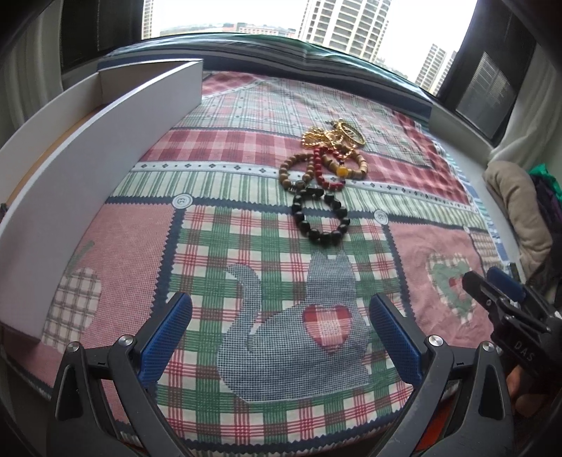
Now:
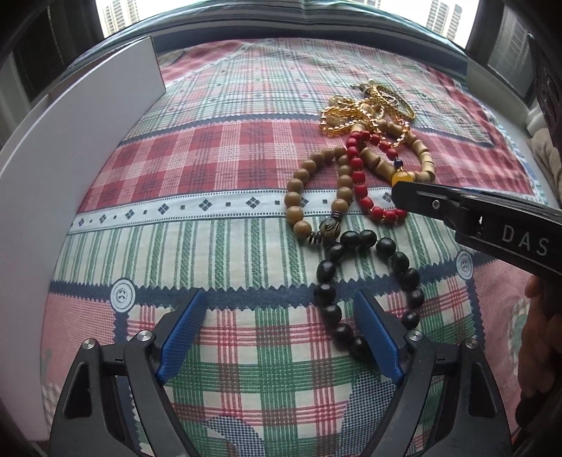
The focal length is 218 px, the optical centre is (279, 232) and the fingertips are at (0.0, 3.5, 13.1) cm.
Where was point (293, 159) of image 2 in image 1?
[284, 155]
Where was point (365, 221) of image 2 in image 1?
[319, 186]
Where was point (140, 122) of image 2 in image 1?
[185, 118]
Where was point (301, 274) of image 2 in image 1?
[285, 201]
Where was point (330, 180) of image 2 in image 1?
[303, 168]
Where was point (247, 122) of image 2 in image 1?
[259, 133]
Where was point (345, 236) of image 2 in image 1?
[308, 187]
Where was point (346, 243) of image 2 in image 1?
[308, 191]
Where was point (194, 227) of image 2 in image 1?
[231, 175]
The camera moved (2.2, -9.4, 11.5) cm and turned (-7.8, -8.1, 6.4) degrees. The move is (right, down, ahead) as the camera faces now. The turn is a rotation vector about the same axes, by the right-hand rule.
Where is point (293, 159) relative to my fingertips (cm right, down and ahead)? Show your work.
In image 1: (284, 155)
Lens distortion: too large to triangulate
Depth by eye ≈ 15.9 cm
Right of the camera ≈ 1.1 cm
Down from the camera ≈ -5.6 cm
From the fingertips = (right, down, depth) - fingertips = (1.1, -5.6, 15.9) - (0.0, 3.5, 13.1) = (1.1, -9.1, 2.8) cm
Is that point where the fingertips would close? no
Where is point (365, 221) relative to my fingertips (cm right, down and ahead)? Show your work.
In image 1: (319, 186)
Lens distortion: small
Corrected for the turn = (319, 186) rotated by (7.8, 8.1, -6.4) degrees = (347, 145)
Shift in y = 145 - 221 = -76 px
Pixels from centre = 145 - 232 = -87 px
Depth = (focal length · move down - pixels from centre · move ahead) / shift = (218 · (-9.4) - (-87) · 11.5) / (-76) = (-2049.2 - (-1000.5)) / (-76) = -1048.7 / (-76) = 13.8 cm
Right of the camera ≈ 5.8 cm
Down from the camera ≈ -0.8 cm
From the fingertips = (right, down, depth) - fingertips = (5.8, -0.8, 13.8) - (0.0, 3.5, 13.1) = (5.8, -4.3, 0.7) cm
Is that point where the fingertips would close? no
